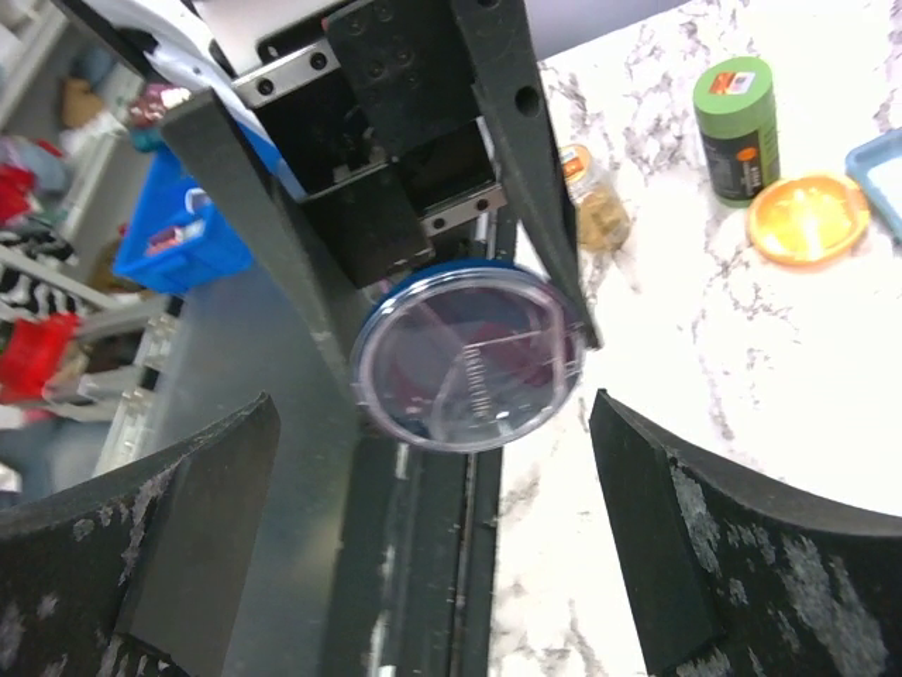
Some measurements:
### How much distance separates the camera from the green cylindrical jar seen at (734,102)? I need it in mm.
360

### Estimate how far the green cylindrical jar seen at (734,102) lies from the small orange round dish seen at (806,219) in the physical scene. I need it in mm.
107

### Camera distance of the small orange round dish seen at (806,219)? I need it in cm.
40.0

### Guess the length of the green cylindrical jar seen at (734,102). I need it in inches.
4.4

